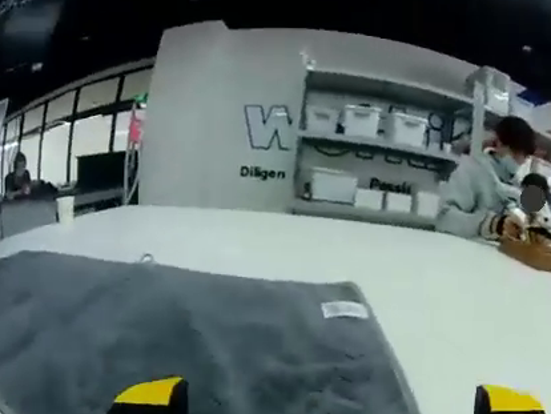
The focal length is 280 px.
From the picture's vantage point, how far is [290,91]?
2733mm

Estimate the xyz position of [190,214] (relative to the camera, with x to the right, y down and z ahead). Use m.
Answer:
(-0.307, 0.021, 0.996)

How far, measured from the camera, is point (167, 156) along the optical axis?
285.7cm

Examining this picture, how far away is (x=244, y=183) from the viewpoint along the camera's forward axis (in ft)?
9.439

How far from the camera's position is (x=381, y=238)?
78.7cm

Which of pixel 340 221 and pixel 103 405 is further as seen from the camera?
pixel 340 221

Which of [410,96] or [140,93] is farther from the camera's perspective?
[140,93]

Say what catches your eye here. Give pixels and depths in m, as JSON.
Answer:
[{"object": "wooden box", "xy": [546, 256], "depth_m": 0.545}, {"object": "white label", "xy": [345, 310], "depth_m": 0.297}]

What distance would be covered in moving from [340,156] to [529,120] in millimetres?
2031

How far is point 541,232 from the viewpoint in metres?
0.806

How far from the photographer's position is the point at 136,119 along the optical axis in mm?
2625

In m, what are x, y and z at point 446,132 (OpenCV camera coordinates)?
(1.725, -0.863, 2.501)

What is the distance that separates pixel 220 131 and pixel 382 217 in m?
1.819

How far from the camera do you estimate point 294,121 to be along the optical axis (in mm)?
2753

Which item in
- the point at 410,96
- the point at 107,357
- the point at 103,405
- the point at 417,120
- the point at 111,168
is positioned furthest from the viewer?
the point at 111,168

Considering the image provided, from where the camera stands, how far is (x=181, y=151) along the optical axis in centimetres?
285.9

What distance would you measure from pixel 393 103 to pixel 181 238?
2652 mm

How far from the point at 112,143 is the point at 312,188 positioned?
3.079 metres
